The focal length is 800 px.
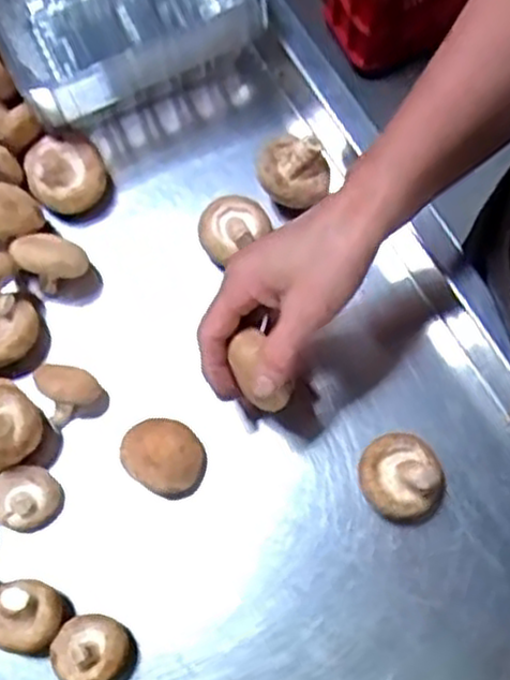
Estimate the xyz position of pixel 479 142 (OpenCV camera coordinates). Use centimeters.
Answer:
(12.1, -10.4, 44.3)

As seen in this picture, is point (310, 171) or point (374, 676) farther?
point (310, 171)

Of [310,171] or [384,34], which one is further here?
[384,34]

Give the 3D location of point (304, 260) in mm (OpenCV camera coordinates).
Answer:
(28, -42, 445)

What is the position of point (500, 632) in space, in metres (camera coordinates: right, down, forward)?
(0.155, 0.183, 0.479)

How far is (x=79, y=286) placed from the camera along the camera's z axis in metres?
0.586

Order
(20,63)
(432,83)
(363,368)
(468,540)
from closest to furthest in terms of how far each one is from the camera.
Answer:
(432,83) → (468,540) → (363,368) → (20,63)

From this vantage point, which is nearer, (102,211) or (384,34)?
(102,211)

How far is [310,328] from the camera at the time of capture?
1.447 feet

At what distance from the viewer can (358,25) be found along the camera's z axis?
1504 mm

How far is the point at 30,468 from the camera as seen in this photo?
518 millimetres

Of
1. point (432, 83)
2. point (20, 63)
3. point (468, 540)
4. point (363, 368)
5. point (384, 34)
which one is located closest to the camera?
point (432, 83)

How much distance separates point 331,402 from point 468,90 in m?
0.209

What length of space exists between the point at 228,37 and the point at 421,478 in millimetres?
333

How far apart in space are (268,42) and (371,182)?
26.0 centimetres

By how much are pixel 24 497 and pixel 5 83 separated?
0.288 meters

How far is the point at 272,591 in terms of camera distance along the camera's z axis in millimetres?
500

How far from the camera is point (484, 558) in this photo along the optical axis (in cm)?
49.7

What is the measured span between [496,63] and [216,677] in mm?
387

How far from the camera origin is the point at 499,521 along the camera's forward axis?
50.5cm

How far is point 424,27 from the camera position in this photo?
1535 mm

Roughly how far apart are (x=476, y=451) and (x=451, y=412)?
0.102 ft

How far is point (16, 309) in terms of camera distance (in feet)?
1.818
